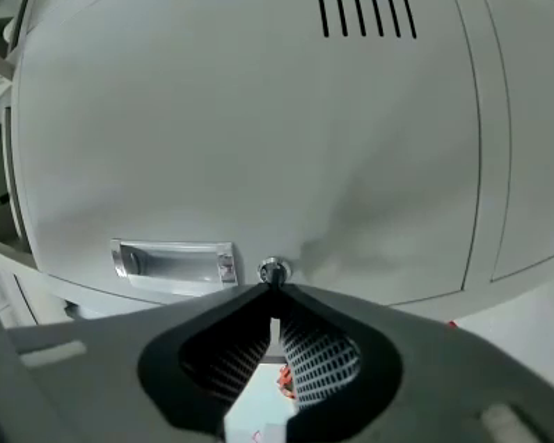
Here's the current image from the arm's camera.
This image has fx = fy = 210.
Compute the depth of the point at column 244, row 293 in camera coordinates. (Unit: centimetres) 10.3
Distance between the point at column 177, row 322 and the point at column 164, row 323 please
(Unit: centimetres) 0.5
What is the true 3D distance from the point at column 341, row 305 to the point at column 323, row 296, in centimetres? 1.3
